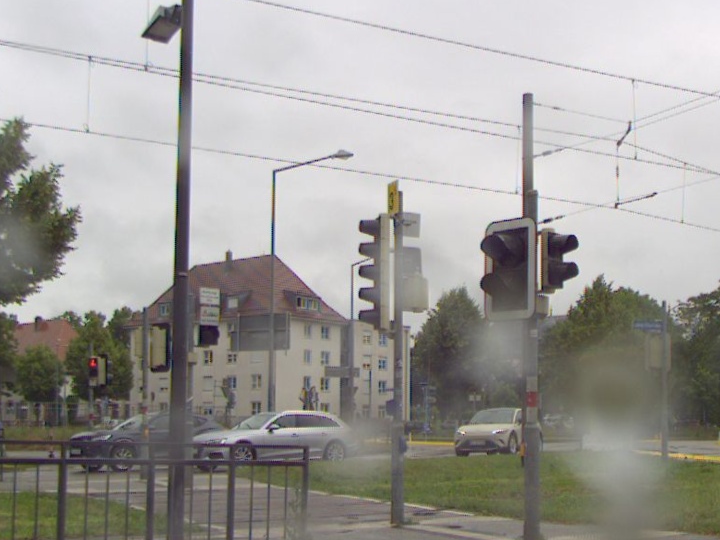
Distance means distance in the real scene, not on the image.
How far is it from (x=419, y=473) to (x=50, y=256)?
17.7m

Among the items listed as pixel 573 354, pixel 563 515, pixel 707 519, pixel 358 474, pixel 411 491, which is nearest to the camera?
pixel 707 519

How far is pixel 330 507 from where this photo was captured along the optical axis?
1283 centimetres

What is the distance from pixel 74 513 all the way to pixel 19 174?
2117cm

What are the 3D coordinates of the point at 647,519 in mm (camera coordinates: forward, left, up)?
(10998, -3300, -2739)

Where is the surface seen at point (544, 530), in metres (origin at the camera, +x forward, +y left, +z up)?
(10.17, -1.96, -2.64)

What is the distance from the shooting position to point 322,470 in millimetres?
19542

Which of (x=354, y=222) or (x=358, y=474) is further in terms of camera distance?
(x=358, y=474)

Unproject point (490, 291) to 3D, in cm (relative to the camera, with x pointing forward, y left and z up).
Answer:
(1016, -134, -23)

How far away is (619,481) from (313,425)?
984 centimetres

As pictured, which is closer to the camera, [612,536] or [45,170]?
[612,536]

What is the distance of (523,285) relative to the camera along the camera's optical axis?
9845mm

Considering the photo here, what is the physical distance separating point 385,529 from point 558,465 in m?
11.8

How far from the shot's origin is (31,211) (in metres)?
30.2

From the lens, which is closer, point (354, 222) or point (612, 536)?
point (612, 536)

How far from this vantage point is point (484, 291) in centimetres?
1016

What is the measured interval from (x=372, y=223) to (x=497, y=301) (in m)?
2.71

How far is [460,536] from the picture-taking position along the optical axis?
9.68m

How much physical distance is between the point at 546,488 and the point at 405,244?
5.03m

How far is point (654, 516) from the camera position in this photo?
11.0 meters

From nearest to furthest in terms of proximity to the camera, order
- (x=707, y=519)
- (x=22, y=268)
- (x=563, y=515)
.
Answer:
1. (x=707, y=519)
2. (x=563, y=515)
3. (x=22, y=268)

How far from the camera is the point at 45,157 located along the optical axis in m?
31.1

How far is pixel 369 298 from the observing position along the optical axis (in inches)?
482
